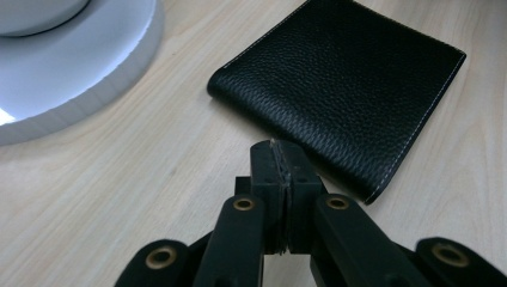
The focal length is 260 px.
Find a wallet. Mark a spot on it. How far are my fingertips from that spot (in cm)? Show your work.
Where the fingertips would meet: at (275, 160), depth ≈ 11.4 cm
Wallet: at (340, 80), depth ≈ 13.8 cm
Ahead = object depth − fingertip depth = 13.8 − 11.4 = 2.4 cm
Right of the fingertips ≈ 3.6 cm
Down from the fingertips ≈ -4.1 cm
Straight-line distance = √(ahead² + right² + down²) = √(2.4² + 3.6² + (-4.1)²) = 6.0 cm
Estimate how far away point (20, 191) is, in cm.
12.4
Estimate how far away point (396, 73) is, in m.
0.140
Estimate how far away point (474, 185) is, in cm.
12.5
